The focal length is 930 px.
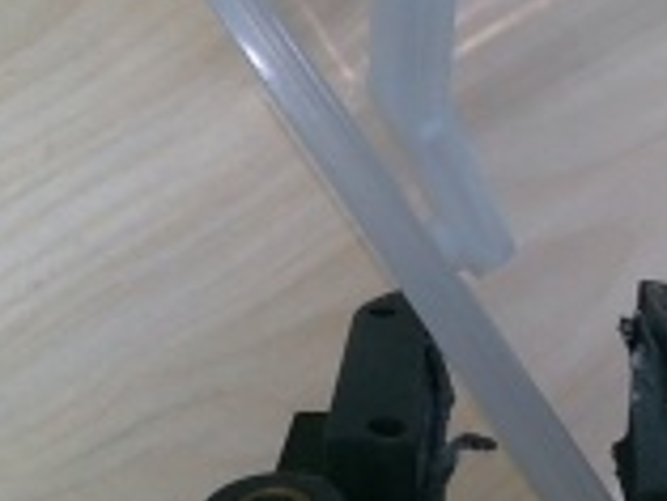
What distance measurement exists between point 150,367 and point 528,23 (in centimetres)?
10.2

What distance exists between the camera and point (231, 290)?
0.18 meters

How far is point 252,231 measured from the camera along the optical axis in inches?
7.36

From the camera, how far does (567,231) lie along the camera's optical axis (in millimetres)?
178

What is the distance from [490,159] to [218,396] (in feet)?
0.23

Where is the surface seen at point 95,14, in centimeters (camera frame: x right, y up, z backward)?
(-4.8, 4.8, -20.3)

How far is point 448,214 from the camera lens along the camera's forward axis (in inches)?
7.15

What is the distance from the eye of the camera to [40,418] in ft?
0.60

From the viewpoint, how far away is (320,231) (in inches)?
7.29

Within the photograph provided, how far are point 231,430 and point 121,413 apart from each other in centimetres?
2.2

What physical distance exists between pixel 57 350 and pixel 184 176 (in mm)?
42

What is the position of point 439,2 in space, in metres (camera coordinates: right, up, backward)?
(0.022, 0.051, -0.193)

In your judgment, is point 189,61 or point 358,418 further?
point 189,61

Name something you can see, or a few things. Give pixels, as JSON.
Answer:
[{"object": "thin wall", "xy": [494, 384]}]

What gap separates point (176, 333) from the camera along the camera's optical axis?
7.25 inches

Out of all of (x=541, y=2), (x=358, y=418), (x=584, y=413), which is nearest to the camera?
(x=358, y=418)

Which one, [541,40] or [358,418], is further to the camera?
[541,40]

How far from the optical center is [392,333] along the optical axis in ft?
0.33
